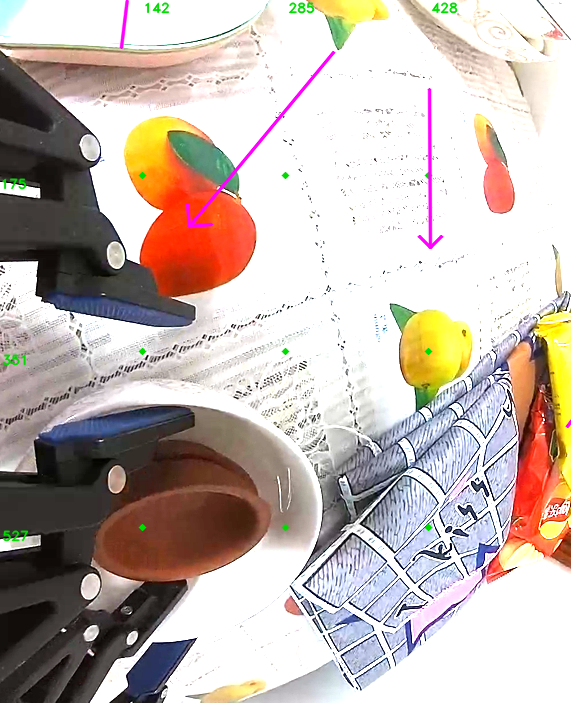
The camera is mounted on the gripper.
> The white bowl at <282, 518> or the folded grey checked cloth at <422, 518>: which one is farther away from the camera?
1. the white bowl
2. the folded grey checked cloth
2
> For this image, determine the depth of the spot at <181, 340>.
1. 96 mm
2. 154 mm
2
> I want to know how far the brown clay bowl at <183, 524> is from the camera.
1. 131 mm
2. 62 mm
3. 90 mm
1
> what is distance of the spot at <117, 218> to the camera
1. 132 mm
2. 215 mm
1
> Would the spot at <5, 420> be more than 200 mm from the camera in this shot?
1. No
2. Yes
1
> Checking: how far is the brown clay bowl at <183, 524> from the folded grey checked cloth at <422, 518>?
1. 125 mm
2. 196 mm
1
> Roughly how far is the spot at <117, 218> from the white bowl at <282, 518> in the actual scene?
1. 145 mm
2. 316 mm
1
